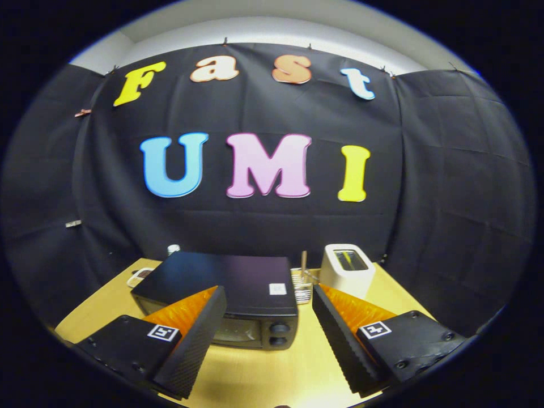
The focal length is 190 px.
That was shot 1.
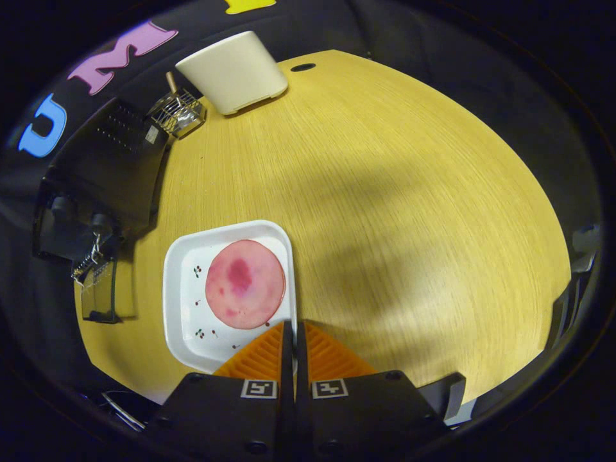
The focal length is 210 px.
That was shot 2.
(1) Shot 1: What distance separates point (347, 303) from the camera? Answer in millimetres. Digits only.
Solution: 99
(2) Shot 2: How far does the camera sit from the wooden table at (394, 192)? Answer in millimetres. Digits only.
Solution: 165
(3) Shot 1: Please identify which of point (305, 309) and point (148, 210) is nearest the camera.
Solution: point (305, 309)
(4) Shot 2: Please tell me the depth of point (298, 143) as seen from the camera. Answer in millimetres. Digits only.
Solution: 217
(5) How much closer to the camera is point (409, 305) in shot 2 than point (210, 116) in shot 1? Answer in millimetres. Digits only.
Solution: 627
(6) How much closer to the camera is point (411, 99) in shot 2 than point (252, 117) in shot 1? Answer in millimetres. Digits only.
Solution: 576
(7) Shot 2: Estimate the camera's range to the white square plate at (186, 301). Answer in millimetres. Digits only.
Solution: 183
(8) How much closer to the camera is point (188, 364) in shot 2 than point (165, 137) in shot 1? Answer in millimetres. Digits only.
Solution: 601
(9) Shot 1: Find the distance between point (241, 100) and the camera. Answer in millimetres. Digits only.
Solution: 757
